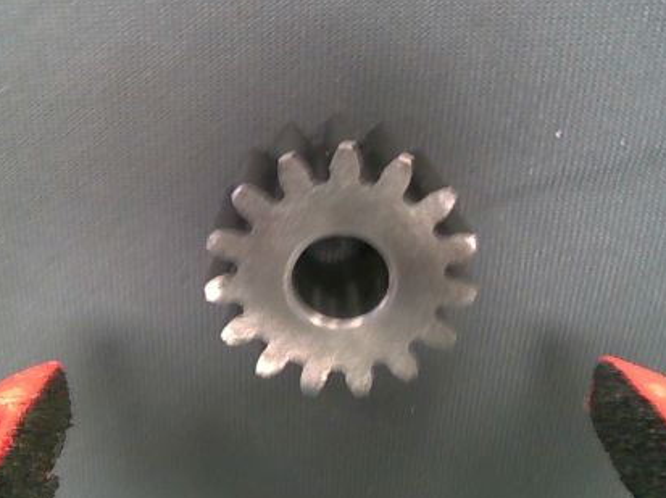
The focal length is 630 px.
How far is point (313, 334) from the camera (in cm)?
9.8
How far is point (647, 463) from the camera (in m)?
0.084
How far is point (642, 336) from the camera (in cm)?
12.4
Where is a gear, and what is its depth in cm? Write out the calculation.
Position in the image: (341, 279)
Opposite edges: (233, 265), (451, 272)
Apparent size = √((451 − 233)² + (272 − 265)²) = 218 px
Physical size ≈ 3.3 cm
Distance from the camera = focal length × physical size ÷ apparent size = 630 × 3.3 ÷ 218 = 9.5 cm
